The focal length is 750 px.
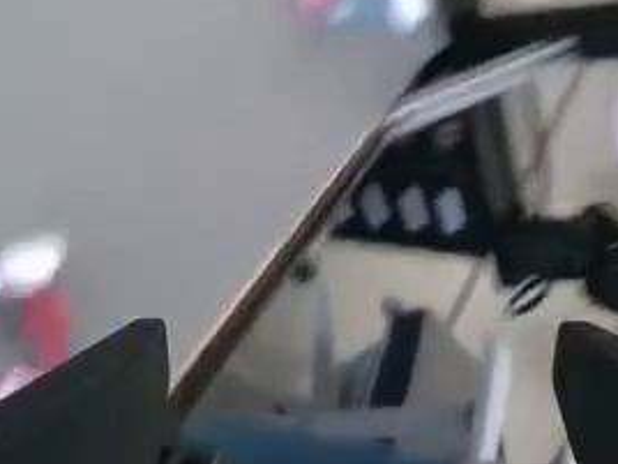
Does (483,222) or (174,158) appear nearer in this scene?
(174,158)

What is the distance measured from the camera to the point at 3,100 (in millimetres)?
302

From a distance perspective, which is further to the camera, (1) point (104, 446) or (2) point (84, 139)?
(2) point (84, 139)

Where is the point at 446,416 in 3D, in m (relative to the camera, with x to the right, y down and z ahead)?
(0.244, 0.329, 1.342)

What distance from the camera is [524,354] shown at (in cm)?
318.4

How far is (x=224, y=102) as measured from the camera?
41.1cm

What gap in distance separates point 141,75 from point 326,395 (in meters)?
1.479

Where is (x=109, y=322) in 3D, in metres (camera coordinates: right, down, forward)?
(-0.096, 0.043, 0.359)

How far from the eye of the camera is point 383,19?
0.469 metres

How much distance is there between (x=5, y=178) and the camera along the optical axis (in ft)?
1.005

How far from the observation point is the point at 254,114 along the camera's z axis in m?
0.433

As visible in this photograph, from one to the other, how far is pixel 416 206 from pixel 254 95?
13.42 inches

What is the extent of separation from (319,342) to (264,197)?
4.766ft

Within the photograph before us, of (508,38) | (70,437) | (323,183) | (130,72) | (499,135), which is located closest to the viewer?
(70,437)

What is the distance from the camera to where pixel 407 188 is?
730 mm

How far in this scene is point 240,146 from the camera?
42.6 centimetres

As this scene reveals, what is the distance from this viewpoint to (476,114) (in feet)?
2.138

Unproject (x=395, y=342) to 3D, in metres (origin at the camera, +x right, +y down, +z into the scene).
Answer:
(0.172, 0.221, 1.504)

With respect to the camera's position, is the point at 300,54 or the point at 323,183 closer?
the point at 300,54

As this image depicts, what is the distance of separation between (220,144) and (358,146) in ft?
0.471

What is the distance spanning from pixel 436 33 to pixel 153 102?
1.020 ft

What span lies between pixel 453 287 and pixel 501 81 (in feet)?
6.574

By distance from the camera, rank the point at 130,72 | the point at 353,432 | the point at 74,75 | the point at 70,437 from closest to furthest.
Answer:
1. the point at 70,437
2. the point at 74,75
3. the point at 130,72
4. the point at 353,432
